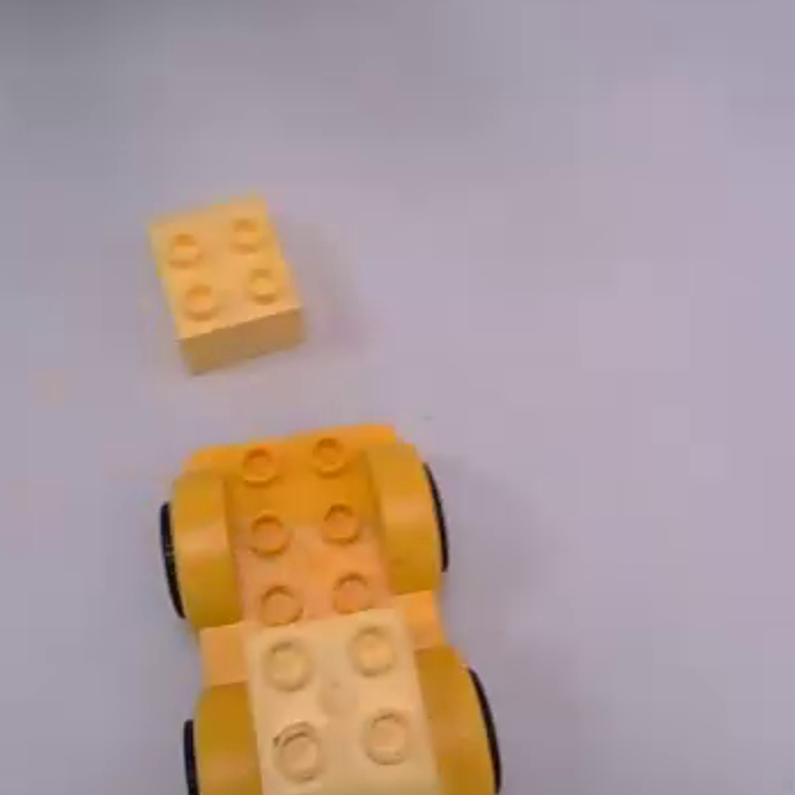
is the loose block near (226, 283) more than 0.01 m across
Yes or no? yes
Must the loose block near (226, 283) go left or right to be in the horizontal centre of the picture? right
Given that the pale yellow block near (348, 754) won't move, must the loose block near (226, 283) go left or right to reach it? right
